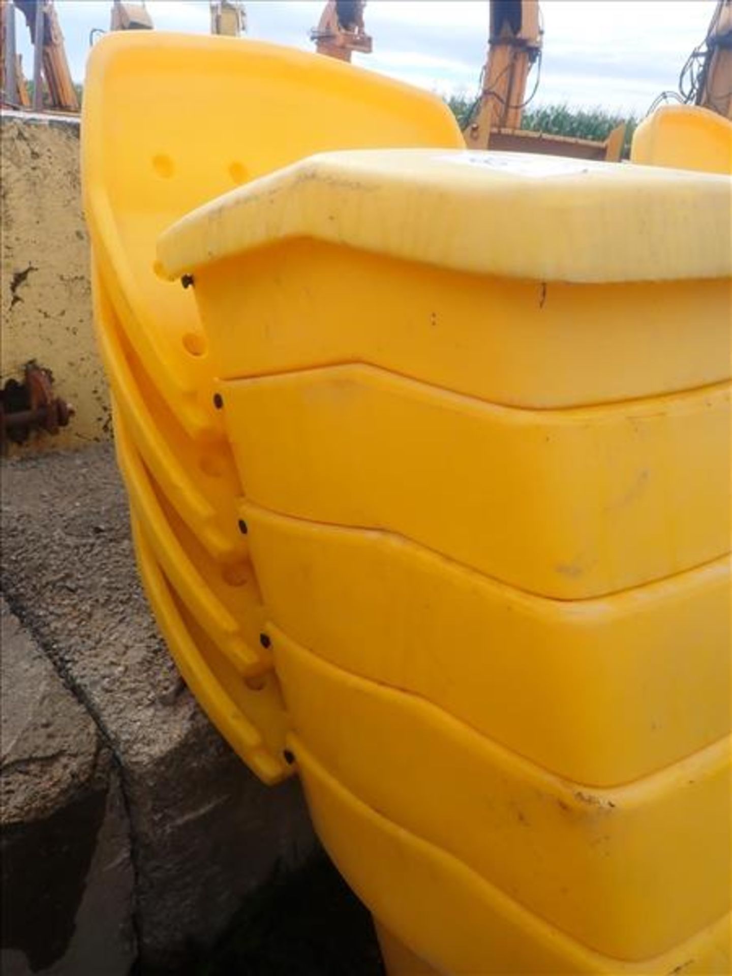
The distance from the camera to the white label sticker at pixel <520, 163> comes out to 1.53 meters.
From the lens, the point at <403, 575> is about 1.62 meters away.
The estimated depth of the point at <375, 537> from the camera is 1.64 meters.
